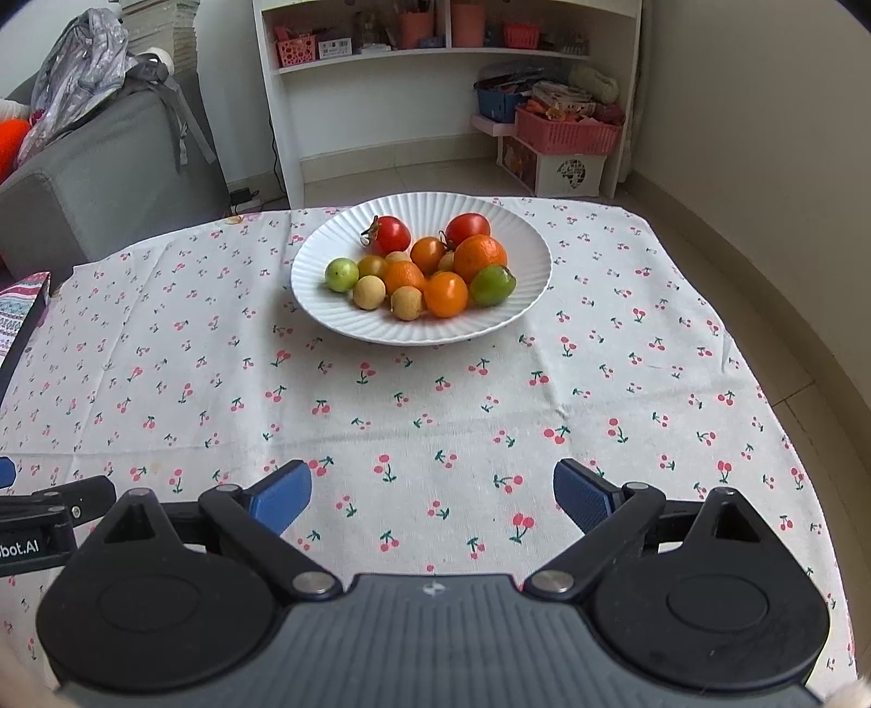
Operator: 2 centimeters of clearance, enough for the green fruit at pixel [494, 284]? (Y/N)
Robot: N
